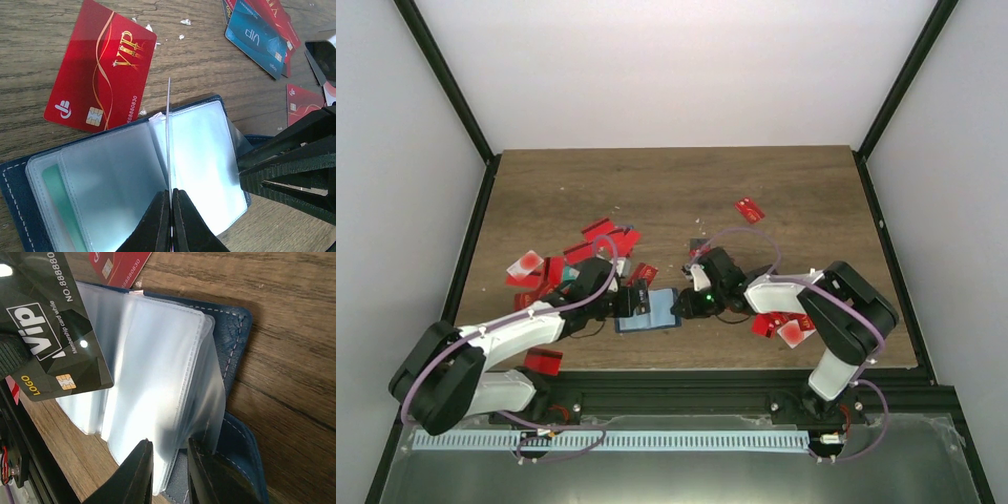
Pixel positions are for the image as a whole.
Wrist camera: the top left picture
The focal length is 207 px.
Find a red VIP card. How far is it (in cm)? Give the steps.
Location: (100, 73)
Endpoints: (63, 58), (144, 86)
Size in the image = √((144 − 63)² + (86 − 58)²) = 86 px
Real size ≈ 5.4 cm
Distance from the camera = focal length × real size ÷ size in the image = 207 × 5.4 ÷ 86 = 13.0 cm
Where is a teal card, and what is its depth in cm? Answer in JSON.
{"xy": [257, 37], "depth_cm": 21.7}
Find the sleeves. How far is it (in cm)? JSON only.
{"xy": [169, 131], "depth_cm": 13.9}
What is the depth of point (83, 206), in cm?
10.6
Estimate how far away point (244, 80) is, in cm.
20.3
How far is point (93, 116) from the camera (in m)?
0.128
